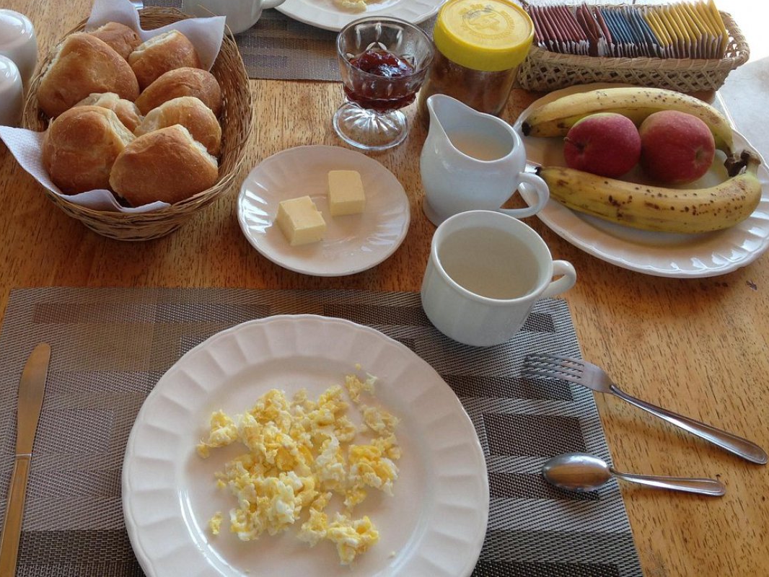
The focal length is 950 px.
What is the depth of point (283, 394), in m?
0.705
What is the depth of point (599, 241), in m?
0.819
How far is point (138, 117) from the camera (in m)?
0.816
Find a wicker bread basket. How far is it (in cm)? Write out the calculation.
Pixel: (227, 158)
Opposite edges: (86, 226), (242, 62)
Size in pixels = sqrt((242 - 86)**2 + (226 - 62)**2) = 226 px
Real size ~ 19.2 cm
Distance from the camera = focal length * real size / size in pixels = 950 * 19.2 / 226 = 80.7 cm
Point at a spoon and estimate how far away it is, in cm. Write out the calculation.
Pixel: (601, 473)
Opposite edges: (541, 469), (725, 490)
Size in pixels = sqrt((725 - 541)**2 + (490 - 469)**2) = 185 px
Real size ~ 13.4 cm
Distance from the camera = focal length * real size / size in pixels = 950 * 13.4 / 185 = 68.8 cm
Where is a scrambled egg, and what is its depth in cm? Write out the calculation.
Pixel: (306, 464)
Opposite edges: (216, 477), (400, 451)
Size in pixels = sqrt((400 - 216)**2 + (477 - 451)**2) = 186 px
Real size ~ 13.0 cm
Distance from the camera = focal length * real size / size in pixels = 950 * 13.0 / 186 = 66.4 cm
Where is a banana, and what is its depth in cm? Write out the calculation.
Pixel: (658, 199)
Opposite edges: (551, 193), (757, 203)
Size in pixels = sqrt((757 - 551)**2 + (203 - 193)**2) = 206 px
Real size ~ 17.8 cm
Distance from the camera = focal length * real size / size in pixels = 950 * 17.8 / 206 = 82.1 cm
